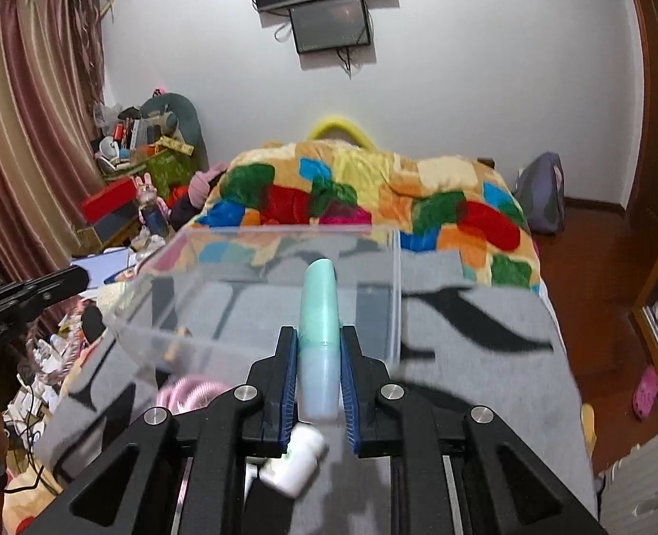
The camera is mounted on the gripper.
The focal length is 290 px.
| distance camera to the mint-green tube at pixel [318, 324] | 123 mm. |
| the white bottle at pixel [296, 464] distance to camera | 158 mm. |
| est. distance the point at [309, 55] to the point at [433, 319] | 1597 mm. |
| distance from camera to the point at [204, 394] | 206 mm. |
